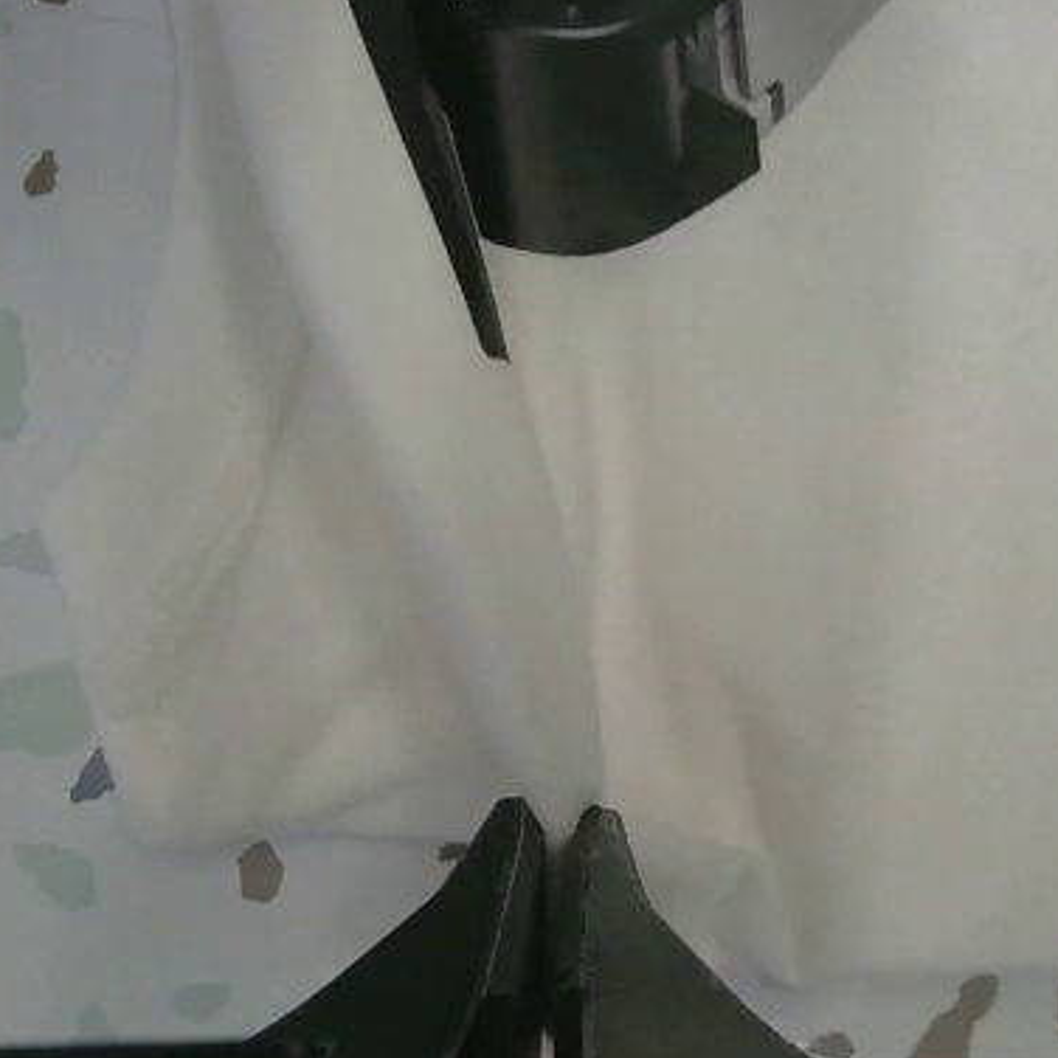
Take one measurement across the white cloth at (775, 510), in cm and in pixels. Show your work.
Real size ≈ 14.3 cm
Opposite edges: (775, 133), (775, 972)
Size in pixels = 972 - 133 = 839 px
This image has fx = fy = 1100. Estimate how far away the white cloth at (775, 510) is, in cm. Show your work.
Depth = focal length × real size / size in pixels = 1100 × 14.3 / 839 = 18.7 cm
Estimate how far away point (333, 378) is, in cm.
16.8
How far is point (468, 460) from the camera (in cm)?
16.9
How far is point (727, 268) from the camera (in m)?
0.182
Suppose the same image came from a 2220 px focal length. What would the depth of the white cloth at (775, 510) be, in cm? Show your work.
Depth = focal length × real size / size in pixels = 2220 × 14.3 / 839 = 37.8 cm
